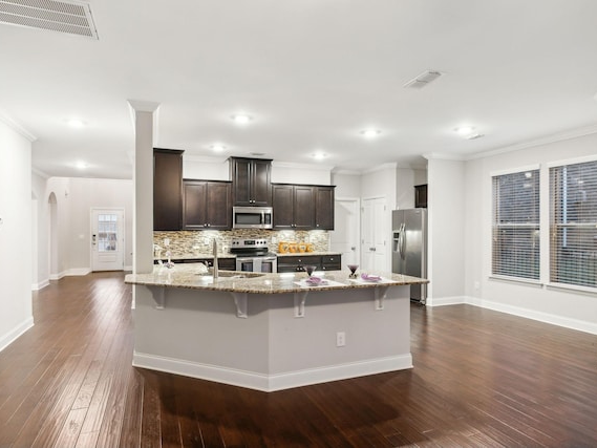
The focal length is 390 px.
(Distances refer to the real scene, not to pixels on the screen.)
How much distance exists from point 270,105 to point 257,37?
1.49 meters

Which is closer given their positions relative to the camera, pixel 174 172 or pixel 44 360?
pixel 44 360

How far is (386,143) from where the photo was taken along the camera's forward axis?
19.7 ft

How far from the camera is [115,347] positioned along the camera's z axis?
14.8ft

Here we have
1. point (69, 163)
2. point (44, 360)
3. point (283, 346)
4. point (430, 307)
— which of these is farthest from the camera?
point (69, 163)

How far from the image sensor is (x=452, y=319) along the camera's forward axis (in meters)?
5.75

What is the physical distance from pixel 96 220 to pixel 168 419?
10.8 m

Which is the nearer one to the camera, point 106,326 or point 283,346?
point 283,346

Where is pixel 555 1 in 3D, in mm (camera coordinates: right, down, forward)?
(1510, -1306, 2244)

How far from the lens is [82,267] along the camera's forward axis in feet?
38.8

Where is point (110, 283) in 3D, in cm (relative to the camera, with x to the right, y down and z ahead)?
(-463, 148, 972)

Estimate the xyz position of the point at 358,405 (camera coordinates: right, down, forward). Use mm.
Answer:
(464, 1405, 2999)

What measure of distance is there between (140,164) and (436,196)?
4996mm

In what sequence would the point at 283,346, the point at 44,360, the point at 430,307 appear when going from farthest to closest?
the point at 430,307
the point at 44,360
the point at 283,346

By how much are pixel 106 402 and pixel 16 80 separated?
2869mm

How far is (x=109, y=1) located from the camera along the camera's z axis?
2.30m

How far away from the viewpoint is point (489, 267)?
655 centimetres

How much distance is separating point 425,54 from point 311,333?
2469 millimetres

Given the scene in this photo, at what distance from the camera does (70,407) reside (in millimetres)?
3003

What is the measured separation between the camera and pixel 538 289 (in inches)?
225

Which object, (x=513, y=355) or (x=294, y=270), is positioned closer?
(x=513, y=355)

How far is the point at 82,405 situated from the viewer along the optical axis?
304 centimetres

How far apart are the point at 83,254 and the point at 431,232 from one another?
401 inches
